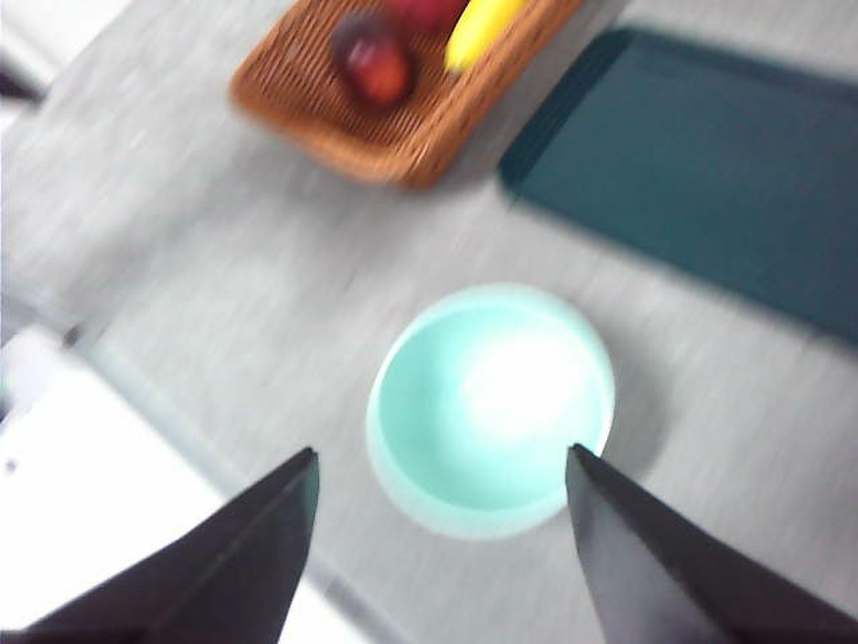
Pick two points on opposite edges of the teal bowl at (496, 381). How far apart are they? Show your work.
True size ≈ 15.2 cm
Edge pixels: (414, 520), (562, 302)
Size in the image = √((562 − 414)² + (520 − 302)²) = 263 px
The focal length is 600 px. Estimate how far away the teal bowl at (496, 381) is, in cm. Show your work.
Distance = focal length × true size ÷ size in the image = 600 × 15.2 ÷ 263 = 34.7 cm
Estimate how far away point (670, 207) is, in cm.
36.0
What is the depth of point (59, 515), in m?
0.411
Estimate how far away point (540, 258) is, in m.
0.377
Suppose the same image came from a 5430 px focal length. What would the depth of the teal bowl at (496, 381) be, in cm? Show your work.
Distance = focal length × true size ÷ size in the image = 5430 × 15.2 ÷ 263 = 313.8 cm
